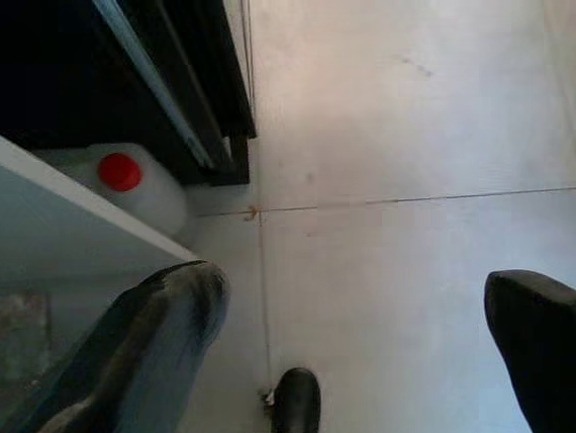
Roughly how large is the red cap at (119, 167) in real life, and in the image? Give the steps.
Real size ≈ 4.5 cm
Edge pixels: (119, 153), (119, 191)
Apparent size = 191 - 153 = 38 px
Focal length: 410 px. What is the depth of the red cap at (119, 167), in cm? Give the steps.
Depth = focal length · real size / apparent size = 410 · 4.5 / 38 = 48.6 cm
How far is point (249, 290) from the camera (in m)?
0.66
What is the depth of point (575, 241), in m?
0.68
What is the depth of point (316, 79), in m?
0.73
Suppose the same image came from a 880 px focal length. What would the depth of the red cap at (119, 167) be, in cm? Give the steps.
Depth = focal length · real size / apparent size = 880 · 4.5 / 38 = 104.2 cm
